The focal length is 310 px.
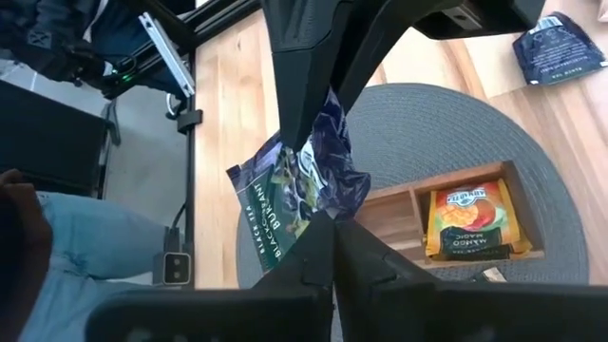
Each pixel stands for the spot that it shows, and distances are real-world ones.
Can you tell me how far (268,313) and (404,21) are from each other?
111 millimetres

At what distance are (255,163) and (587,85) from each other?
0.328m

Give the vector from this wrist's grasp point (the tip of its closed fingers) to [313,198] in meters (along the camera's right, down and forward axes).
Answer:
(-0.006, -0.009, 0.002)

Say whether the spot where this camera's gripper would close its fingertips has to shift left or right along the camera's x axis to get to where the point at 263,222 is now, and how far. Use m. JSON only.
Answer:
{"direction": "left", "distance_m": 0.027}

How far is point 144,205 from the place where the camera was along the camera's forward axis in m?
1.874

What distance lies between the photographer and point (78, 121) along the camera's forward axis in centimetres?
211.4

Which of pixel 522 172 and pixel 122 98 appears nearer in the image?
pixel 522 172

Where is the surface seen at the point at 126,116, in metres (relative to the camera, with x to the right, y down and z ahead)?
(-1.281, -0.416, 2.251)

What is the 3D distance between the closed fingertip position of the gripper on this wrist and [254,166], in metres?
0.049

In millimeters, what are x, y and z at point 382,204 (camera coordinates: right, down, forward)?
(86, 34, 326)

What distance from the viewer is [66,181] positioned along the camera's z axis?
6.304 feet

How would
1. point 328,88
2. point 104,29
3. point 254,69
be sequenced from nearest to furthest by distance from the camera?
point 328,88 < point 254,69 < point 104,29

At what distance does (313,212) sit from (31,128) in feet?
7.835

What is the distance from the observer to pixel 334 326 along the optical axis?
0.336 metres

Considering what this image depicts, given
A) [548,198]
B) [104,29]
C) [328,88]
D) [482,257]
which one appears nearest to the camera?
[328,88]

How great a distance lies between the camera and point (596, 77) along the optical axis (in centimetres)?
28.0

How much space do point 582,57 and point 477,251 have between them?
8.42 inches

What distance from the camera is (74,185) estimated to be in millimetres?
1956

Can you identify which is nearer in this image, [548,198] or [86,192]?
[548,198]

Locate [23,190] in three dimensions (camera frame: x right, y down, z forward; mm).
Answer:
(-576, 36, 633)

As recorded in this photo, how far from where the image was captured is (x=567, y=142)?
27.8 cm

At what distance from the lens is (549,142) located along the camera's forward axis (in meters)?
0.285

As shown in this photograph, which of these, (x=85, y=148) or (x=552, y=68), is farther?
(x=85, y=148)

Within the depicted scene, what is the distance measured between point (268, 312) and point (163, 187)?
77.46 inches

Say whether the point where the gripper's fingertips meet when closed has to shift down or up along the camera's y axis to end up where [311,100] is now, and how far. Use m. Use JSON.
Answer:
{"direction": "up", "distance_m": 0.044}

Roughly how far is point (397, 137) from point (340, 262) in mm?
297

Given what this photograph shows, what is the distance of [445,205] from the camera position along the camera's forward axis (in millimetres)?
271
